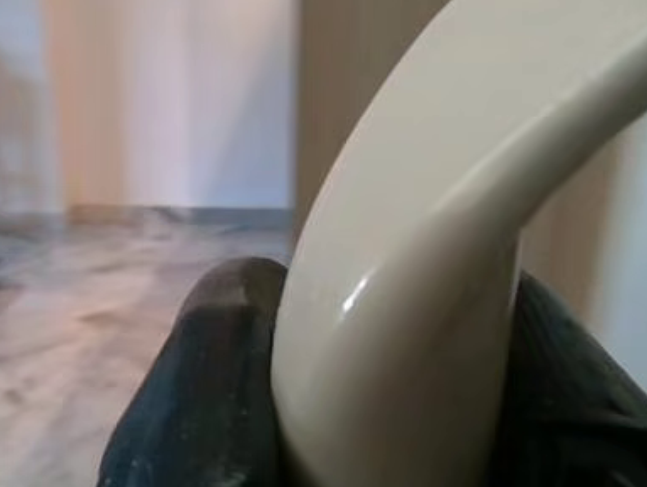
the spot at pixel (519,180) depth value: 8 centimetres.
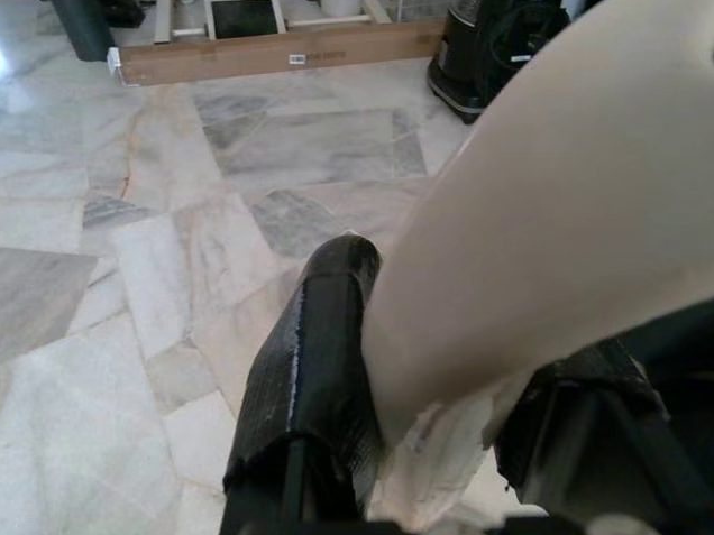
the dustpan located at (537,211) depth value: 7 centimetres.
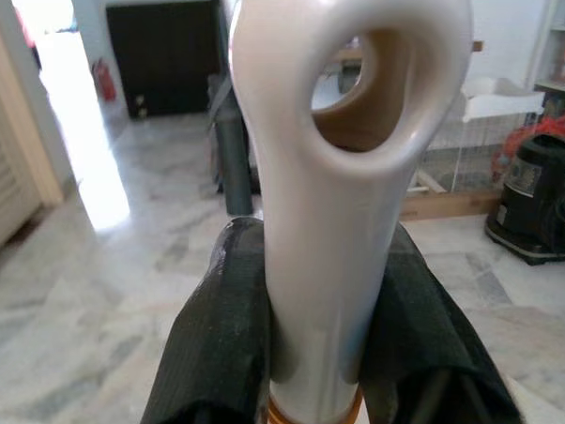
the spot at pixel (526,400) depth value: 90 centimetres.
